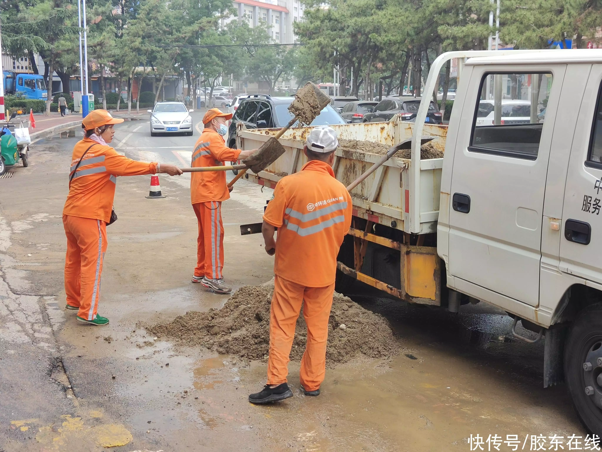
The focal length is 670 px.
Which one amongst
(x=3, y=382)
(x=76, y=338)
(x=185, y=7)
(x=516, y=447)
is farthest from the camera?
(x=185, y=7)

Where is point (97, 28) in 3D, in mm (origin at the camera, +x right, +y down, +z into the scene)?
(-15031, -14585, 49219)

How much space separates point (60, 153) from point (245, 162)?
1584cm

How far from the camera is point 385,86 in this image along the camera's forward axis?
241ft

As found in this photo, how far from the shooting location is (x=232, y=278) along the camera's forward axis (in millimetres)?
7406

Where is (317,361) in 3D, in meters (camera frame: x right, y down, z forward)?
(0.11, 0.89, 4.39)

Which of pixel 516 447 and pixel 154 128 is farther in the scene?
pixel 154 128

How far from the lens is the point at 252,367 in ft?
16.2

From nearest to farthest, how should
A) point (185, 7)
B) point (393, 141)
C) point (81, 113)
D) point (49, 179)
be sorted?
point (393, 141), point (49, 179), point (81, 113), point (185, 7)

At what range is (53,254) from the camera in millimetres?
8203

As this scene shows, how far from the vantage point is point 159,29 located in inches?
2195

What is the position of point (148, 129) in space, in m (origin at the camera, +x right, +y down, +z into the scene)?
(-7.29, -4.60, 31.73)

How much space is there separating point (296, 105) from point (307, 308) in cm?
260

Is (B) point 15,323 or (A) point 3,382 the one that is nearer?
(A) point 3,382

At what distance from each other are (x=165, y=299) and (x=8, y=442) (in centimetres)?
292

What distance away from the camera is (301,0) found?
154ft

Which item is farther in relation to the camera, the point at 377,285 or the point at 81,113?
the point at 81,113

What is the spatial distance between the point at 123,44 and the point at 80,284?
162ft

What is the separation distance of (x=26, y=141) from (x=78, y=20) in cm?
2821

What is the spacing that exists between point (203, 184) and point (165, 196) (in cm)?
603

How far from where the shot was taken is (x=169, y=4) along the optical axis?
223ft

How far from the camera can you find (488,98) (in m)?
4.86

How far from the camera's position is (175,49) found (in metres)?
58.0
